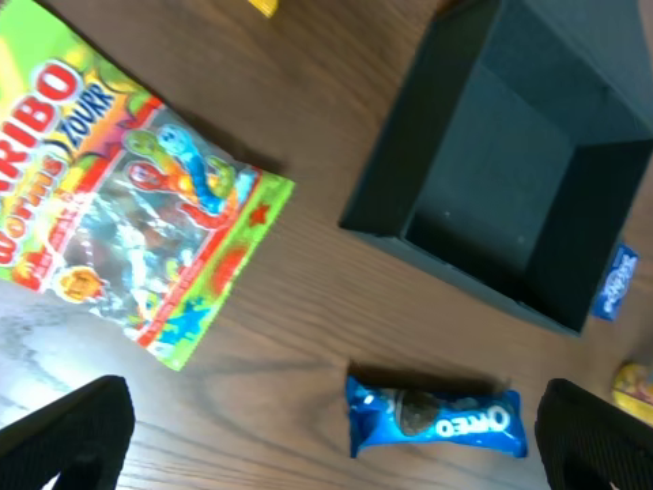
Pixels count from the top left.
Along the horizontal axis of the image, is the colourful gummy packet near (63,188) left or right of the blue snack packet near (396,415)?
left

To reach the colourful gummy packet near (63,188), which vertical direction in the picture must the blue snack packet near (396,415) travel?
up

